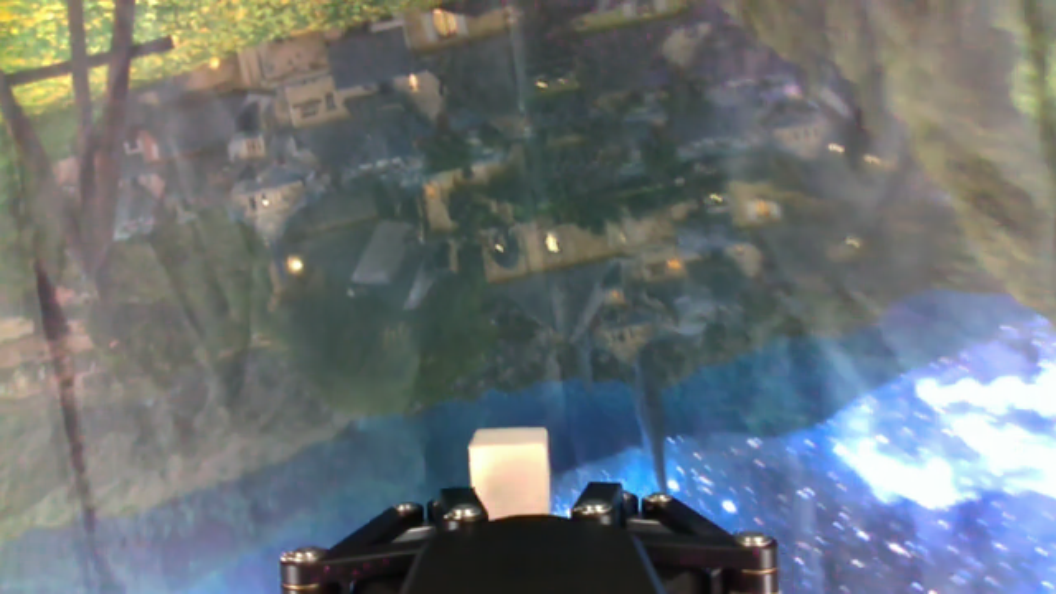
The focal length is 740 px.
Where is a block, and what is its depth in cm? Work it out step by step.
Pixel: (507, 451)
Edges: (471, 475), (550, 470)
Apparent size = √((550 − 471)² + (475 − 470)²) = 79 px
Real size ≈ 3.1 cm
Depth = focal length × real size ÷ apparent size = 740 × 3.1 ÷ 79 = 29.0 cm
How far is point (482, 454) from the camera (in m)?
0.293
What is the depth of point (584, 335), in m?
0.308
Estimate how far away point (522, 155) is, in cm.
30.4
